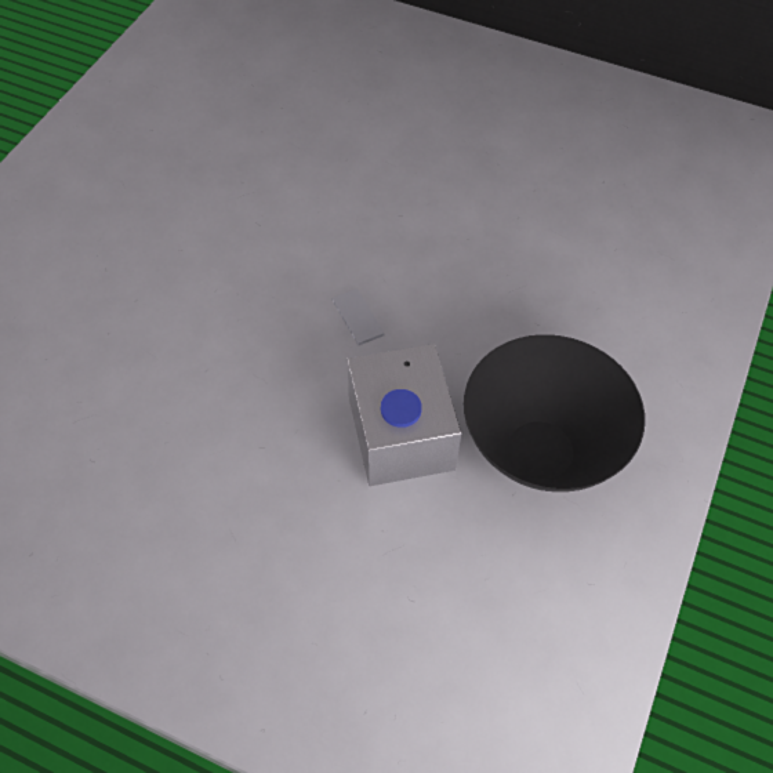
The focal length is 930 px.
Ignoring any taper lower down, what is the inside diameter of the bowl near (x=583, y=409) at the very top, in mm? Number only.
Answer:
169
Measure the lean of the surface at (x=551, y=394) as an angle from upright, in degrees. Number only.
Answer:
37
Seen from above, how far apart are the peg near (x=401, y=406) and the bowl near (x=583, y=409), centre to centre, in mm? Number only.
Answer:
145
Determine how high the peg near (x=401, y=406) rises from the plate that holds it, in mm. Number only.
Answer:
6
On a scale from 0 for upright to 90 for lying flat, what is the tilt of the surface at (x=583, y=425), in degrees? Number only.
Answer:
38
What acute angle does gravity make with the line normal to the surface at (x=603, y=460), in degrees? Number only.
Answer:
56
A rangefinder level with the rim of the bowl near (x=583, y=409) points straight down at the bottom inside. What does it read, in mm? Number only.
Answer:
82
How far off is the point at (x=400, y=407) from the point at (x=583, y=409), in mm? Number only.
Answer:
196
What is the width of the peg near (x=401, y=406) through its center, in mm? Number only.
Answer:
39
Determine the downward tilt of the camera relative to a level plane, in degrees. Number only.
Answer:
57
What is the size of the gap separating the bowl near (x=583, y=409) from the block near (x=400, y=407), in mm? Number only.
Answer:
8
